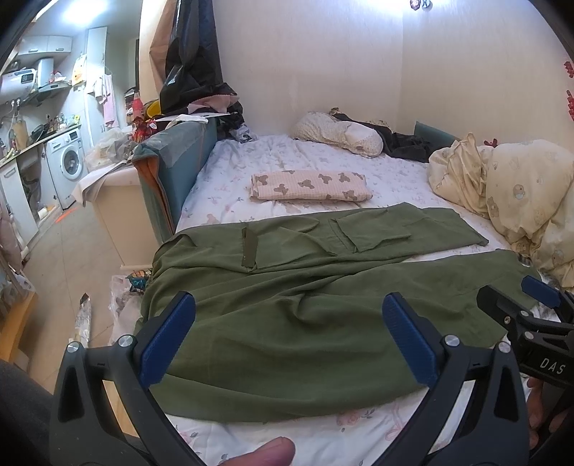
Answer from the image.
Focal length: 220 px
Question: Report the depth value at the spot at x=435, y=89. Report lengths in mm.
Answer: 1115 millimeters

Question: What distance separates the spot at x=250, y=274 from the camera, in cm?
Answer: 38.3 centimeters

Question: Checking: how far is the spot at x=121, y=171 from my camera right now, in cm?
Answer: 55.0 centimeters

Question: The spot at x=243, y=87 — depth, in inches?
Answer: 50.7 inches

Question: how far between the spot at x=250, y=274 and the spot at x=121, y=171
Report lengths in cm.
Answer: 57.0 centimeters

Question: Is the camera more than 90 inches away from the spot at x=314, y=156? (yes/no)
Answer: no

